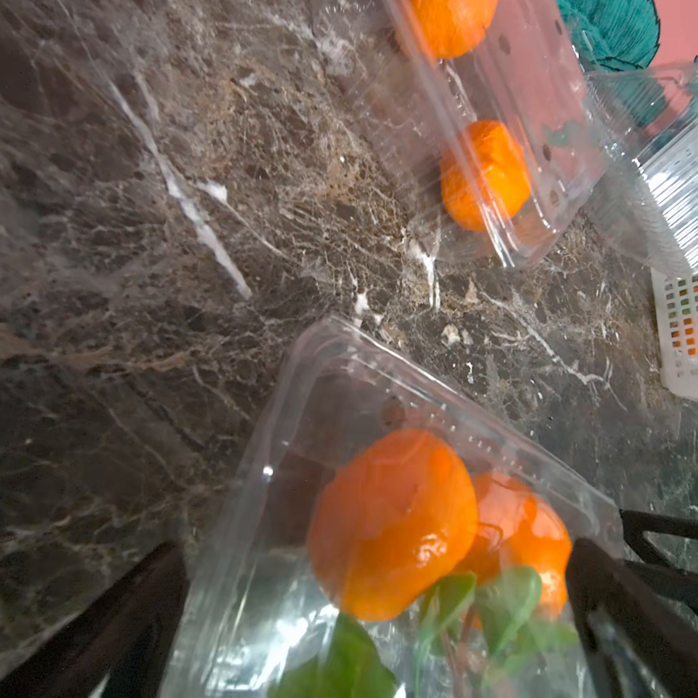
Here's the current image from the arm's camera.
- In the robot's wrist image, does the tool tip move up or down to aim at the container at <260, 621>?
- down
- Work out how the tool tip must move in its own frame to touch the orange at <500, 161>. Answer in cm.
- right by 7.0 cm; up by 7.2 cm; forward by 16.7 cm
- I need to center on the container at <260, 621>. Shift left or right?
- left
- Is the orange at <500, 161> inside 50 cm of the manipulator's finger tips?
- yep
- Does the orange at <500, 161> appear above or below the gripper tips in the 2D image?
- above
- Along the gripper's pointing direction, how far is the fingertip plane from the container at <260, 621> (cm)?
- 2.0 cm
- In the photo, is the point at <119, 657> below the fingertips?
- yep
